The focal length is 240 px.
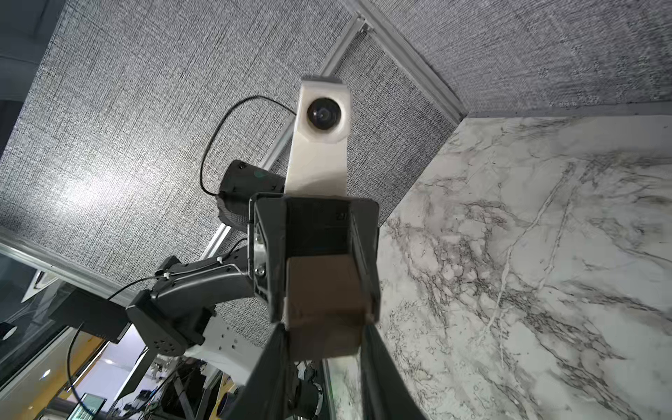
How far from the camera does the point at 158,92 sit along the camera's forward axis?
608mm

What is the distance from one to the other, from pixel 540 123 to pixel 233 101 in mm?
704

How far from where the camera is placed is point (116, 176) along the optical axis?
2.130ft

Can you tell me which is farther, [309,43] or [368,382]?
[309,43]

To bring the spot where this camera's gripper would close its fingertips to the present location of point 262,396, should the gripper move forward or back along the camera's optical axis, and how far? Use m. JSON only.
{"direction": "back", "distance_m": 0.035}

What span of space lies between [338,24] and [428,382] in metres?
0.765

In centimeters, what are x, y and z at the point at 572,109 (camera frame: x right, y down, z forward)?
(43.7, -15.4, 41.6)

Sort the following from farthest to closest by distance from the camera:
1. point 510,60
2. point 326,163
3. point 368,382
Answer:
point 510,60
point 326,163
point 368,382

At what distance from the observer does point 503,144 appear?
1.660ft

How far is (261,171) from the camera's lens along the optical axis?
0.258m

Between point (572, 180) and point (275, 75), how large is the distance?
2.137 ft

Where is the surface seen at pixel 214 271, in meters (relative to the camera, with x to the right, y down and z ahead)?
(-0.154, 0.090, 0.324)

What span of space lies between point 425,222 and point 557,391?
1.153 feet

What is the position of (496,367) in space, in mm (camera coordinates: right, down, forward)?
(229, 209, 316)

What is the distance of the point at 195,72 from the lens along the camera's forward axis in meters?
0.607

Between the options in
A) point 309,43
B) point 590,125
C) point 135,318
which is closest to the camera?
point 135,318

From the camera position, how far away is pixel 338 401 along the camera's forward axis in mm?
507

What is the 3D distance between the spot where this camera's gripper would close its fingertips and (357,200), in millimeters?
95

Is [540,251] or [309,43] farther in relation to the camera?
[309,43]

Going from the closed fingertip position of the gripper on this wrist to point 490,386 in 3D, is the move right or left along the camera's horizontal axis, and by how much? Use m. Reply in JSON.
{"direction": "right", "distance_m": 0.218}

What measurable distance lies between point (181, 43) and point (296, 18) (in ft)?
0.968

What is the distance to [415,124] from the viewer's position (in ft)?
2.410

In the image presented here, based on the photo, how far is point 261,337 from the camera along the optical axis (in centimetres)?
85.7

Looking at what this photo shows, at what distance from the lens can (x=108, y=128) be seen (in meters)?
0.616

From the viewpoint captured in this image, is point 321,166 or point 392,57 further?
point 392,57

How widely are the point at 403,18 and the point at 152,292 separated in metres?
0.736

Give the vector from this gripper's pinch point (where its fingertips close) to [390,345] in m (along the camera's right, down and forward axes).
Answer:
(0.130, 0.221, 0.379)
